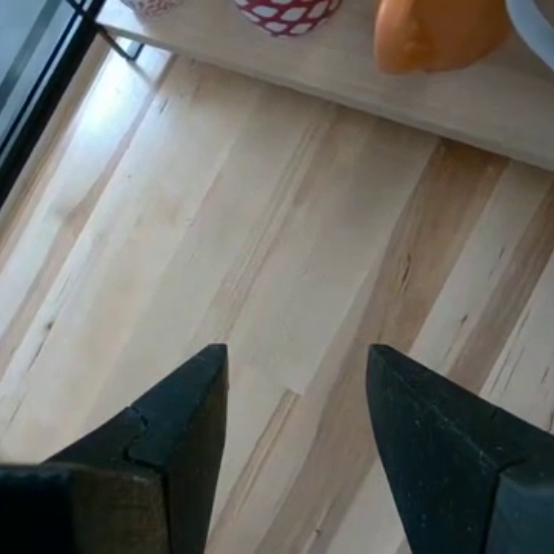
Operator: The gripper must shift which way to line up with the white handle, left or right?
Robot: right
Operator: Looking at this photo, what's the depth of the white handle?
Robot: roughly 21.0 centimeters
Operator: Quick one: fingertip distance to the glossy orange mug?
Robot: roughly 19.8 centimeters
Operator: For the wooden board @ 496,105, what's the left/right correction for the gripper?
Robot: right: 11.7 centimeters
